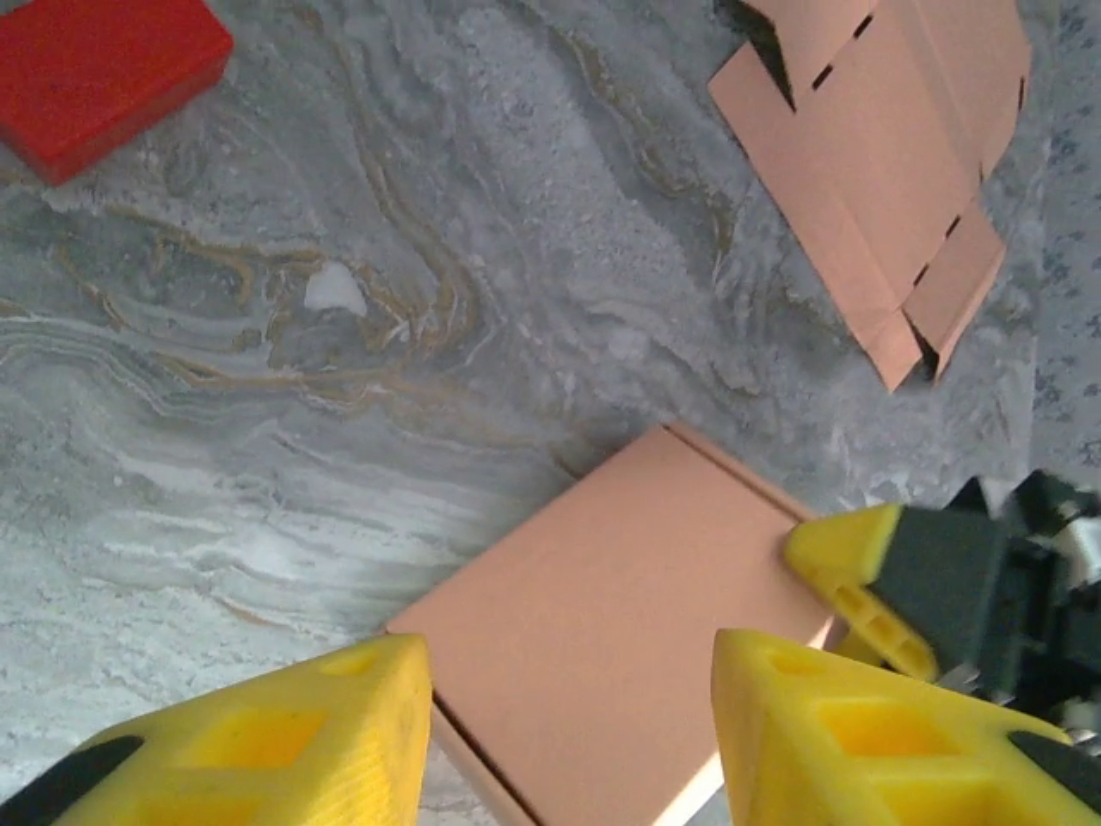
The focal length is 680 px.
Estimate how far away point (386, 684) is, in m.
0.074
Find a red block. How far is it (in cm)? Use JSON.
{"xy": [93, 69], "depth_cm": 16.8}
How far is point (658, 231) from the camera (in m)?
0.317
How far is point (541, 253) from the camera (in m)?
0.281
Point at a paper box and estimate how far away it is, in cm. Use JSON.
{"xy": [572, 637], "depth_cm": 22.6}
